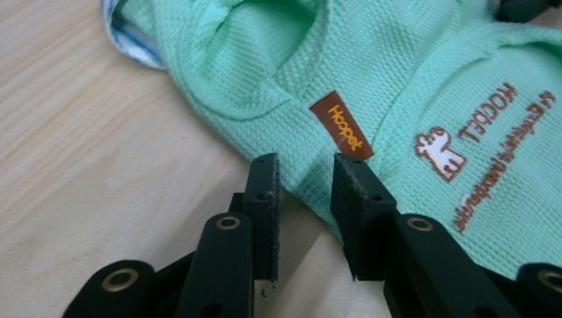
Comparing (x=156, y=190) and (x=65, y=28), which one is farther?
(x=65, y=28)

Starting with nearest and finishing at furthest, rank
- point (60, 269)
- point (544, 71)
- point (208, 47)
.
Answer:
point (60, 269) → point (208, 47) → point (544, 71)

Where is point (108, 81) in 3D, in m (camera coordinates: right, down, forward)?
(-0.076, -0.034, 0.126)

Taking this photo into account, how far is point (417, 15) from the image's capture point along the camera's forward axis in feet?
0.44

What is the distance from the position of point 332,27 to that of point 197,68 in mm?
59

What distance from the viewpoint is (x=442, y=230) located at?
67mm

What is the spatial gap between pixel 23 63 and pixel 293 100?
0.12 meters

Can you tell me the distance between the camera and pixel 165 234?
108mm

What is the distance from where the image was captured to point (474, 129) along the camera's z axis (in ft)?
0.46

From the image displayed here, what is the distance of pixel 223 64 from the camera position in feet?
0.39

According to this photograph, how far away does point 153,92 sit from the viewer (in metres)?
0.13

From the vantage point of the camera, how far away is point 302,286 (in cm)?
10.7

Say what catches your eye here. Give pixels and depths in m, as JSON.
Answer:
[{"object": "brown label", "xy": [341, 124], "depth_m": 0.112}]

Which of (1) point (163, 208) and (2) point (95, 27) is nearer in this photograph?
(1) point (163, 208)

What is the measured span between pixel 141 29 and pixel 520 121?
0.617 ft

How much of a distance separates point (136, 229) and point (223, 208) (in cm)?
3.3

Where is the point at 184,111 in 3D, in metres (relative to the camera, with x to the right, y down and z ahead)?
(-0.042, -0.021, 0.126)

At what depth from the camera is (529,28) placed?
0.534ft
